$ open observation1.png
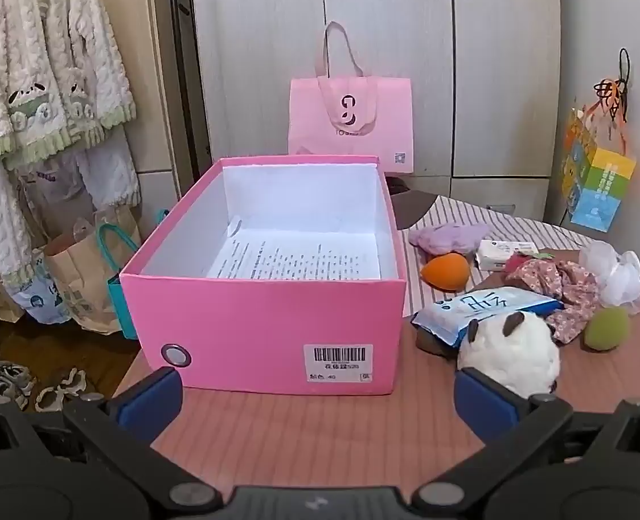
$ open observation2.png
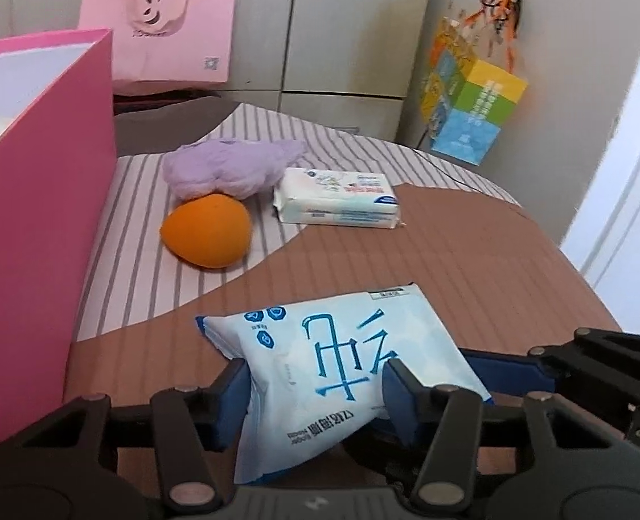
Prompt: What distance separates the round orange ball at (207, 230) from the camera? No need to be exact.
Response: 21 cm

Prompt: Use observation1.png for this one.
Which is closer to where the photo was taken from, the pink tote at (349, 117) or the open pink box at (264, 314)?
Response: The open pink box

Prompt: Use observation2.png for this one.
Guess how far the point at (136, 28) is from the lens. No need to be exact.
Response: 68 cm

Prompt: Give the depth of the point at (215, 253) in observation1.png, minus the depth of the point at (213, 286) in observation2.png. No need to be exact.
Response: 29 cm

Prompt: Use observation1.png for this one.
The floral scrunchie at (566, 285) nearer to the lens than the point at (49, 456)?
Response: No

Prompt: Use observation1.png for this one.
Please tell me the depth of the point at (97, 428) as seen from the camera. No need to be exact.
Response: 7 cm

